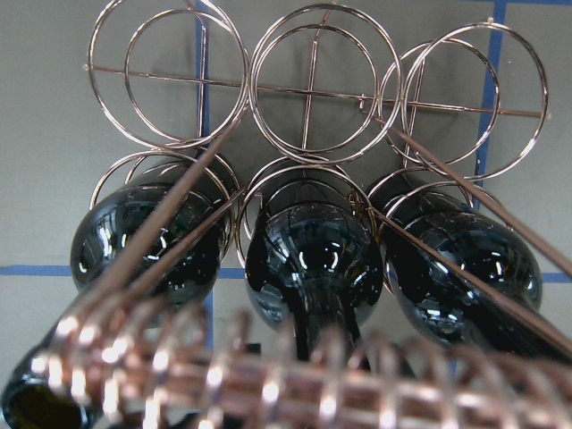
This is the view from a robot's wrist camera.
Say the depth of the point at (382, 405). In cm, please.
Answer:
11.0 cm.
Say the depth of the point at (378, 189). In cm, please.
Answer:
33.8 cm.
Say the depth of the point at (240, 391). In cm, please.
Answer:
11.0 cm.
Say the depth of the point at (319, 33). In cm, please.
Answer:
32.9 cm.
